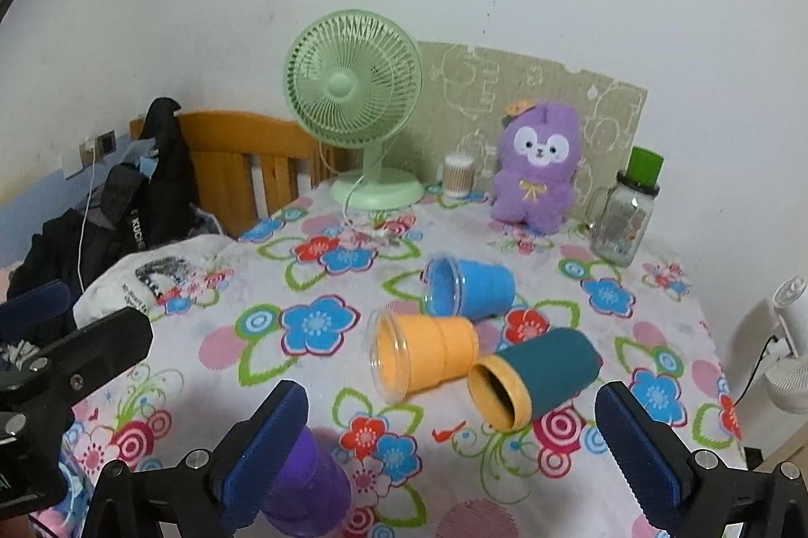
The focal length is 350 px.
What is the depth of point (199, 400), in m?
0.243
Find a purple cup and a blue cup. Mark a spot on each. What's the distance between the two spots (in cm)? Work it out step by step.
Purple cup: pixel (310, 496), depth ≈ 15.4 cm
Blue cup: pixel (470, 289), depth ≈ 33.0 cm
Offset in the image plane ≈ 14.7 cm
Depth offset = 33.0 - 15.4 = 17.6 cm
Distance = sqrt(offset in the image plane^2 + depth offset^2) = sqrt(14.7^2 + 17.6^2) = 22.9 cm
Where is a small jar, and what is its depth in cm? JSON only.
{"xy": [615, 233], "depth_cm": 49.0}
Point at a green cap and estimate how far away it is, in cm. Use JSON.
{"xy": [643, 167], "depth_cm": 42.9}
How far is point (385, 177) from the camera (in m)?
0.629
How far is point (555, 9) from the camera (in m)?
0.434
